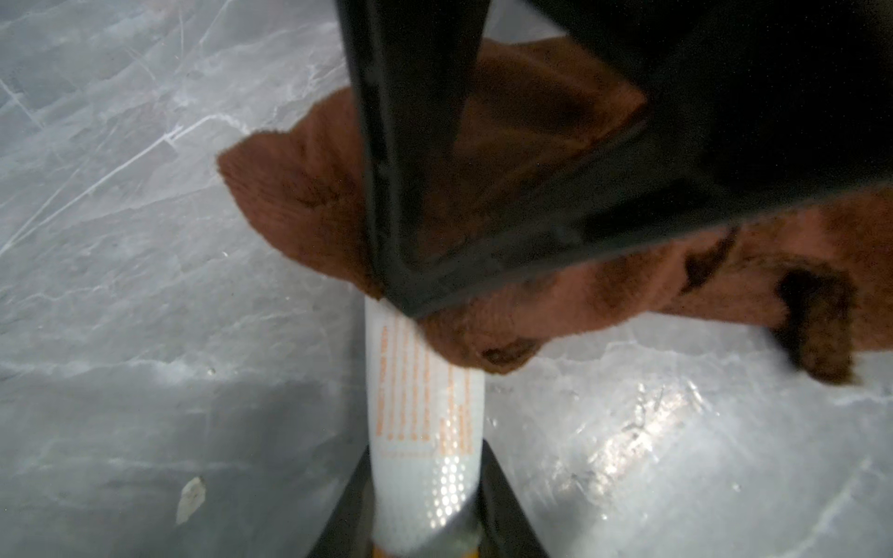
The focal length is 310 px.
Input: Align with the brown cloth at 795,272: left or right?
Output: right
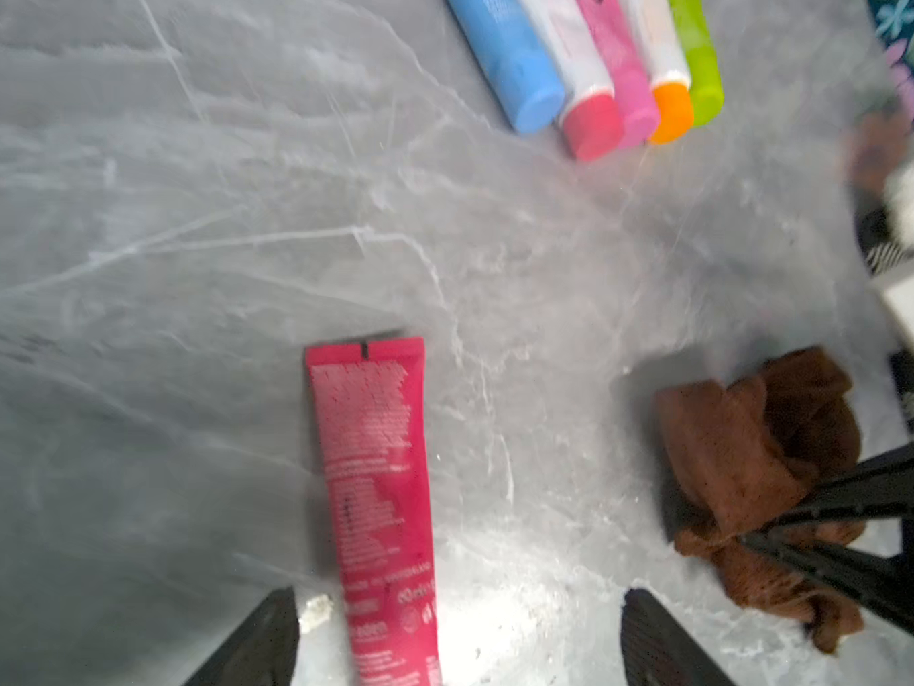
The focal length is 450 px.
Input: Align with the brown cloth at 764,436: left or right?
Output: right
